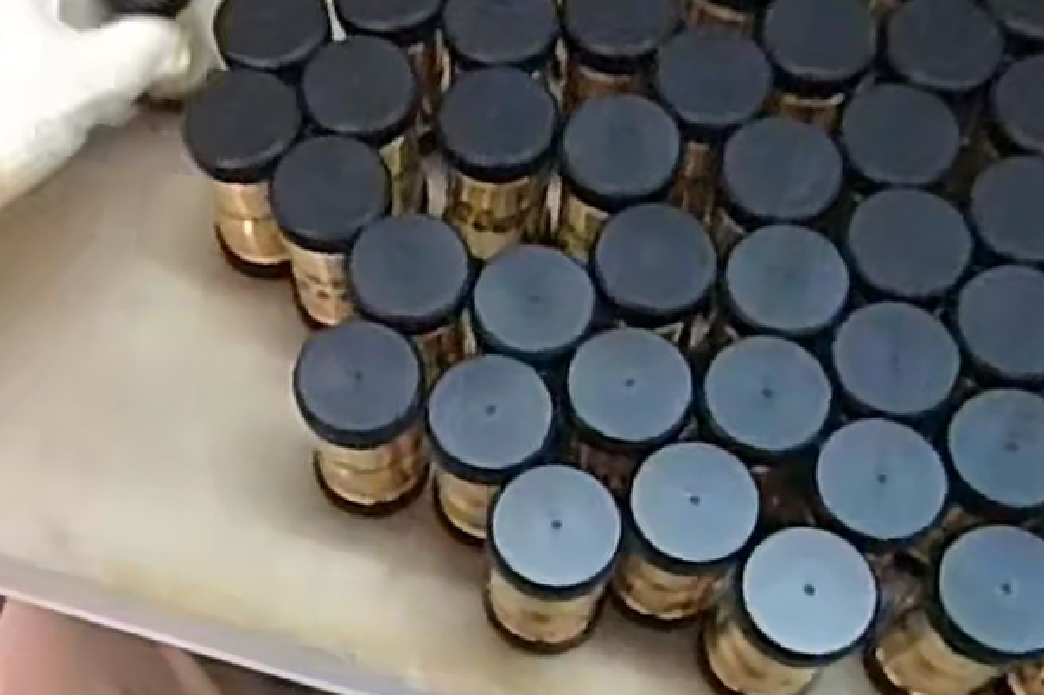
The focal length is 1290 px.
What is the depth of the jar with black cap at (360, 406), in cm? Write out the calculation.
Edge pixels: (359, 319), (359, 515)
True size ≈ 7.4 cm
Size in the image = 515 - 319 = 196 px
Distance from the camera = focal length * true size / size in the image = 1290 * 7.4 / 196 = 48.7 cm
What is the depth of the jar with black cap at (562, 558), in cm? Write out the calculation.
Edge pixels: (554, 463), (553, 654)
True size ≈ 6.8 cm
Size in the image = sqrt((554 - 553)^2 + (654 - 463)^2) = 191 px
Distance from the camera = focal length * true size / size in the image = 1290 * 6.8 / 191 = 45.9 cm
